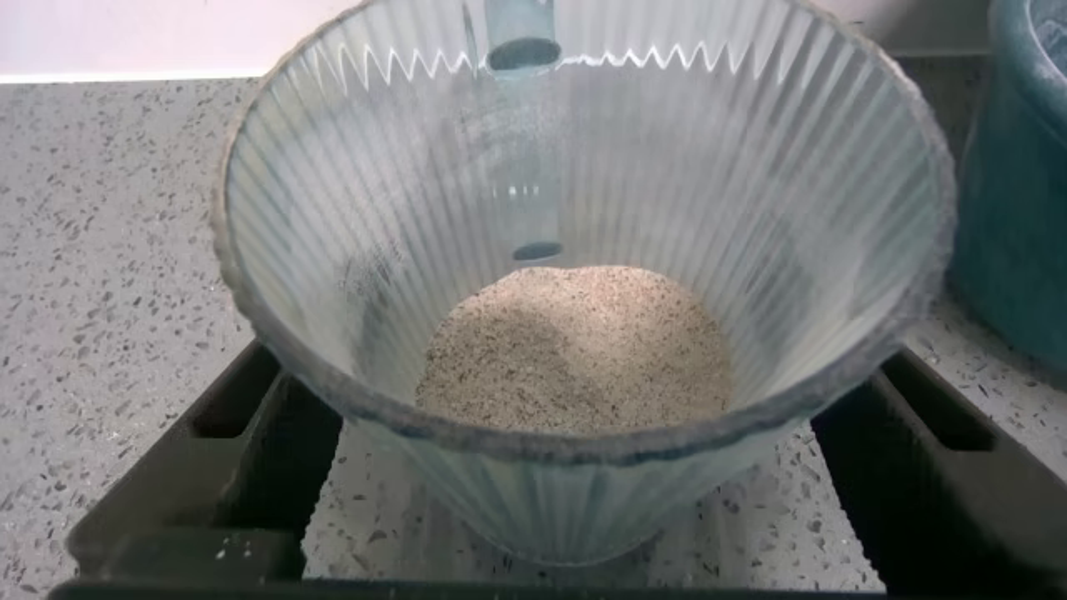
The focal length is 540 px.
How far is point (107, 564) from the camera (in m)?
0.06
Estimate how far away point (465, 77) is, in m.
0.12
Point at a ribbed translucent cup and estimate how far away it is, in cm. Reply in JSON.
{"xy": [702, 185], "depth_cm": 13.5}
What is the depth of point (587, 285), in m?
0.17
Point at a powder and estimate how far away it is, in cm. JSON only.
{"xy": [579, 350], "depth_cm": 15.9}
